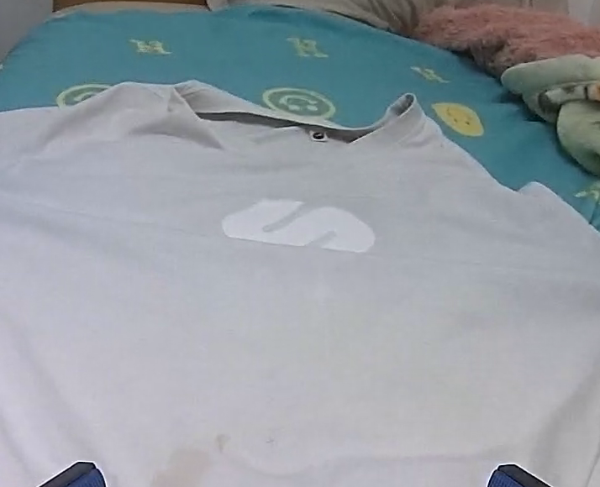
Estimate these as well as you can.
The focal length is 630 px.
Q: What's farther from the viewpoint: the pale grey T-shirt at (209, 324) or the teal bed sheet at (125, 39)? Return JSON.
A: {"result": "teal bed sheet"}
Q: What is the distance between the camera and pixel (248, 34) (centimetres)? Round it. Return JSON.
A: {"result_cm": 80}
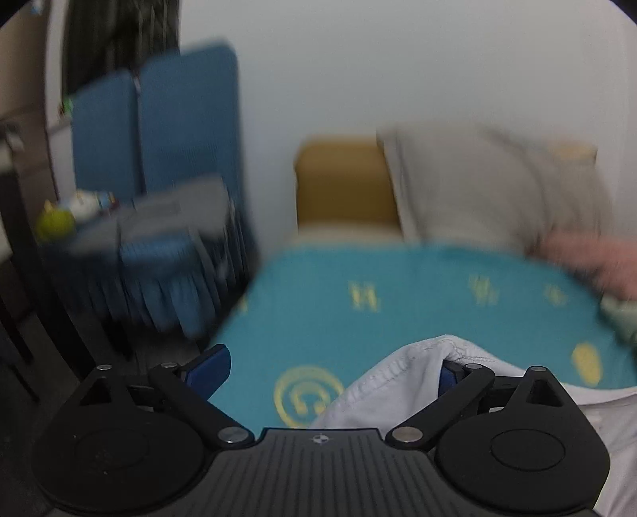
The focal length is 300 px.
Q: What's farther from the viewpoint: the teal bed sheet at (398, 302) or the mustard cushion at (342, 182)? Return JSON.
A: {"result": "mustard cushion"}
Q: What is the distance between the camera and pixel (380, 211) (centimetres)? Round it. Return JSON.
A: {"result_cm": 66}
